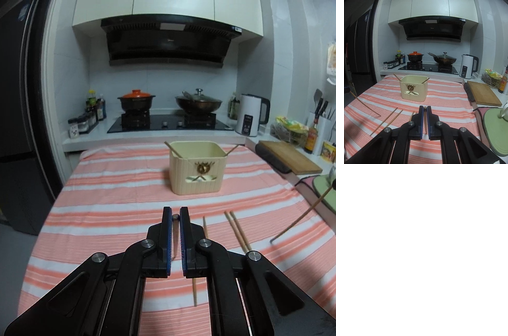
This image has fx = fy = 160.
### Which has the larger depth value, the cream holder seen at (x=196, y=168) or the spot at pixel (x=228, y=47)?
That's the spot at pixel (x=228, y=47).

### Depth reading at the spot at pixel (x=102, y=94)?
The camera is 112.8 cm from the spot at pixel (x=102, y=94).

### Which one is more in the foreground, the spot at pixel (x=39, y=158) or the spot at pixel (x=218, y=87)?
the spot at pixel (x=39, y=158)

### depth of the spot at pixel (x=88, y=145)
Around 74.0 cm.

